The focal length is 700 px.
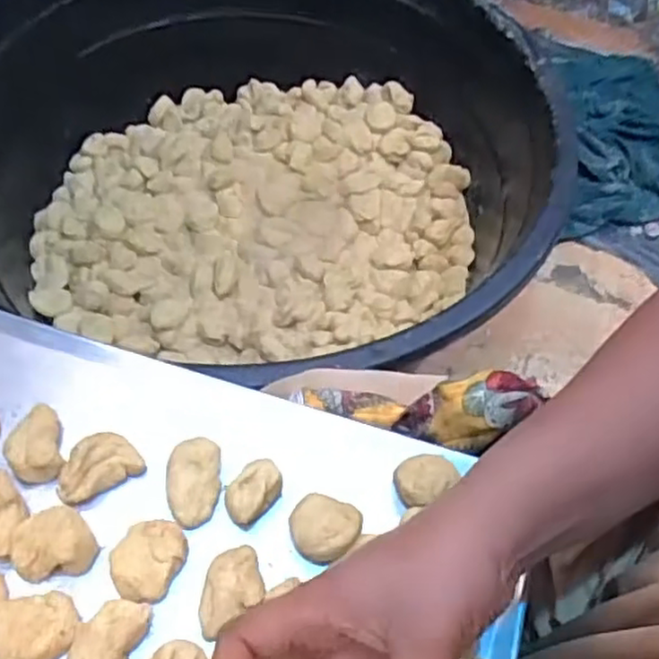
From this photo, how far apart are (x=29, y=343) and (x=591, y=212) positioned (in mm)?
833

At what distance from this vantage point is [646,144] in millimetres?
1116

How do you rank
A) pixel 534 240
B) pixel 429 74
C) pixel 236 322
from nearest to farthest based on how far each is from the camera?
1. pixel 534 240
2. pixel 236 322
3. pixel 429 74

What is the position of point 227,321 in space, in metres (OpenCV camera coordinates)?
(-0.123, -0.003, 0.866)

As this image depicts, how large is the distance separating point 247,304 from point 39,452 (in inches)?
19.95

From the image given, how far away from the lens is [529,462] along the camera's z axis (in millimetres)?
298

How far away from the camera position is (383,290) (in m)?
0.900

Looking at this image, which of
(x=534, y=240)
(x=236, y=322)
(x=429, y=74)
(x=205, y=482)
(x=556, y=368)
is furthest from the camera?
(x=429, y=74)

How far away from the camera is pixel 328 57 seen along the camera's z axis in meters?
1.094

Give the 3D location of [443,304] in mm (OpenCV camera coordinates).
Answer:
(142, -25, 875)

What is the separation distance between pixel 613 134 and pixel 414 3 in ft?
1.194

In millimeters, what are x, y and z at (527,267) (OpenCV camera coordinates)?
(187, -53, 669)

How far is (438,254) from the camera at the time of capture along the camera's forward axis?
928 millimetres

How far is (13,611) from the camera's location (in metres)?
0.342

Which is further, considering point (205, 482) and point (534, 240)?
point (534, 240)

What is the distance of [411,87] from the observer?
1069 mm

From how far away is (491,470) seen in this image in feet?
0.987

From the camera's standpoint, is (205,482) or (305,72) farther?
(305,72)

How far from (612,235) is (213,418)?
79.8 centimetres

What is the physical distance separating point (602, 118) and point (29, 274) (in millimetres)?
873

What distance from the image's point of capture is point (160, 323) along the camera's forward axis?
844 millimetres

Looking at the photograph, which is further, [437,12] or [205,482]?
[437,12]

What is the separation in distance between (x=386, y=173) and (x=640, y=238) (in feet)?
1.272
